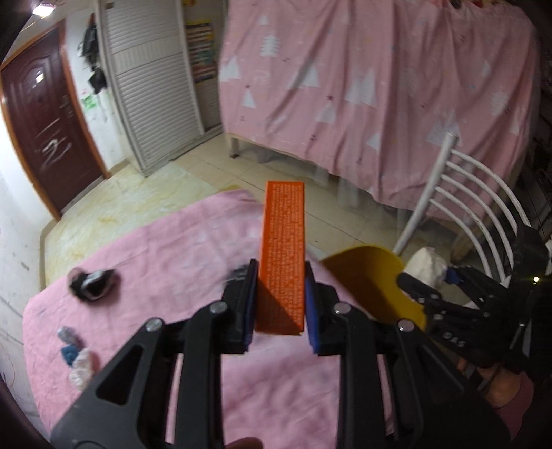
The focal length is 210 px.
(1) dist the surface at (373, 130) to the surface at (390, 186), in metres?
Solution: In the real scene, the surface at (373, 130) and the surface at (390, 186) are separated by 0.320 metres, point to point.
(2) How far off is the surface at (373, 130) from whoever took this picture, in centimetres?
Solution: The camera is separated from the surface at (373, 130) by 97.5 centimetres.
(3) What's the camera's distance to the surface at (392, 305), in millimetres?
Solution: The surface at (392, 305) appears at a camera distance of 409 millimetres.
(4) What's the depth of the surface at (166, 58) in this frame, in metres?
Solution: The distance from the camera to the surface at (166, 58) is 1.274 metres.
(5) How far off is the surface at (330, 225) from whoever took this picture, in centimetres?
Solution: The surface at (330, 225) has a depth from the camera of 127.5 centimetres.
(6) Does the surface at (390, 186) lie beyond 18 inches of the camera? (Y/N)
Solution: Y.
